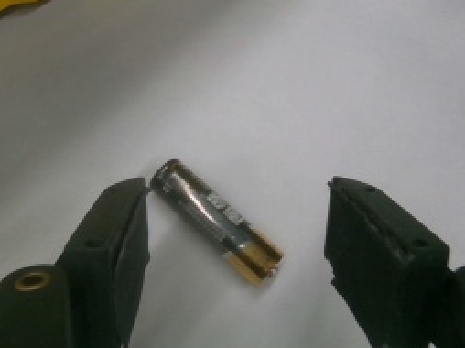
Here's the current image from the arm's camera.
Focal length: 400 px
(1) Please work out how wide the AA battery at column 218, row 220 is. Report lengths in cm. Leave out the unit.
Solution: 1.3
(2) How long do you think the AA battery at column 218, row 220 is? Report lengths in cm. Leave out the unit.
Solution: 5.2
